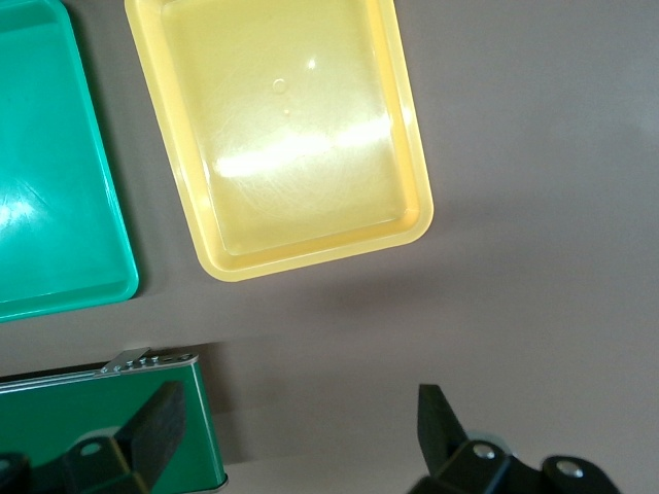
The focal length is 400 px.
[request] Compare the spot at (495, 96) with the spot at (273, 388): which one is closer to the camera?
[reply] The spot at (495, 96)
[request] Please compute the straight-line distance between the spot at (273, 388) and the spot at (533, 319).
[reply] ~0.329 metres
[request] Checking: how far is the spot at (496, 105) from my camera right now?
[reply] ~0.432 metres
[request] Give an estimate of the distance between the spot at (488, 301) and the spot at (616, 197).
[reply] ~0.183 metres
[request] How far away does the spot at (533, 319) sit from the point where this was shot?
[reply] ~0.473 metres
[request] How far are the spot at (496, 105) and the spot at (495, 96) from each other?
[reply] ~0.010 metres
